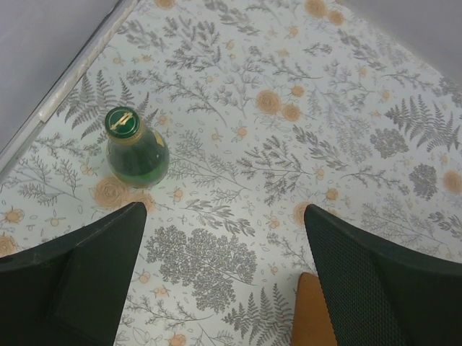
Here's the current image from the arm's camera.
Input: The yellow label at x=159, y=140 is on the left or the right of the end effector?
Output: Left
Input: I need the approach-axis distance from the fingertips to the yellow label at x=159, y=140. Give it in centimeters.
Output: Roughly 12.4 cm
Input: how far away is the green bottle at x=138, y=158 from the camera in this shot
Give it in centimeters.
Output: Roughly 25.0 cm
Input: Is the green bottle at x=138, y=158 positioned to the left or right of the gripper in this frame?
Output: Left
